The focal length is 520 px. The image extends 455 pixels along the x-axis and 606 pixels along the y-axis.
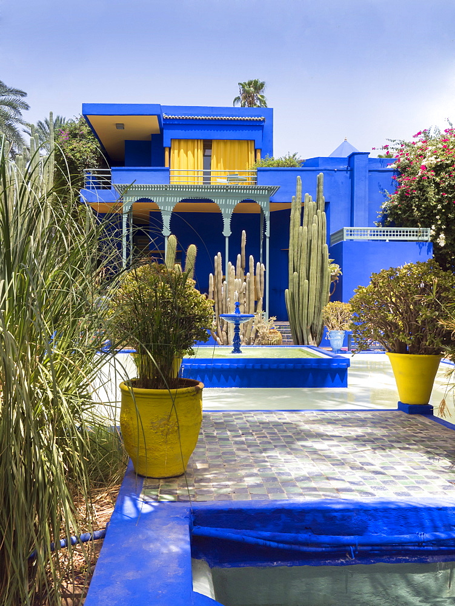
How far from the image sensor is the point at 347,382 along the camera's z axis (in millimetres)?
8711

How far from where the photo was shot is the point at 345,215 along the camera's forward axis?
17297 mm

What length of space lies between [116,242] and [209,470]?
1.67 m

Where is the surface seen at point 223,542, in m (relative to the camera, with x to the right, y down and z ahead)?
(-0.02, 1.24, 2.70)

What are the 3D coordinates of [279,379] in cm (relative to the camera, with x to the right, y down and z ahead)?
(85, 124, 845)

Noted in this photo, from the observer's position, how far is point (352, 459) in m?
3.81

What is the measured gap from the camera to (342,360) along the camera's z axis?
8539 mm

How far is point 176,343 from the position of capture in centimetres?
310

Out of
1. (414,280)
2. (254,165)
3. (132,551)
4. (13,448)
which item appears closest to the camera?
(13,448)

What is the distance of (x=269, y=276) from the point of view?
60.3 feet

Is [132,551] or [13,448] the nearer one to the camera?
[13,448]

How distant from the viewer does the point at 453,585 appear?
2633mm

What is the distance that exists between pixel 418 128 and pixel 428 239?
5192 millimetres

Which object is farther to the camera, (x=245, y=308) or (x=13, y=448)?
(x=245, y=308)

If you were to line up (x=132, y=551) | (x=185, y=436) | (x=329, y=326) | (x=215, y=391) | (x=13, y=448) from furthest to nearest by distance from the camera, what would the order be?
(x=329, y=326) → (x=215, y=391) → (x=185, y=436) → (x=132, y=551) → (x=13, y=448)

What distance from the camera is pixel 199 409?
3.22m

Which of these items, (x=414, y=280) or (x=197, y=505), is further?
(x=414, y=280)

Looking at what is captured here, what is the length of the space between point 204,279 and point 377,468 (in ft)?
47.6

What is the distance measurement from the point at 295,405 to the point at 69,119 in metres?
18.7

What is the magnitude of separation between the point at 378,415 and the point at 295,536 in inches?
114

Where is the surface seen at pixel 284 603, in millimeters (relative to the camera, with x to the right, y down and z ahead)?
(272, 1436, 2486)

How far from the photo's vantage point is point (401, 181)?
671 inches

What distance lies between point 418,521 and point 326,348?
11.7m
